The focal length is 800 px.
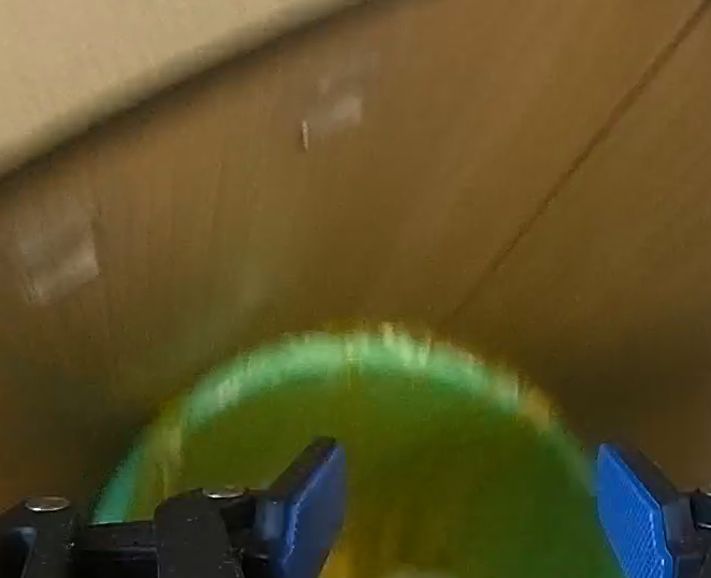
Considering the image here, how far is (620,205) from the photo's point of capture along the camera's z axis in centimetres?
44.9

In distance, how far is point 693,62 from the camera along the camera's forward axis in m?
0.361

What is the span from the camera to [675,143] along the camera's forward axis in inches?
15.68

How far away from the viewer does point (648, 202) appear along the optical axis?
0.433m

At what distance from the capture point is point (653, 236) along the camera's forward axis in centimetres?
44.3

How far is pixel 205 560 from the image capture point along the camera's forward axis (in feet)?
0.284
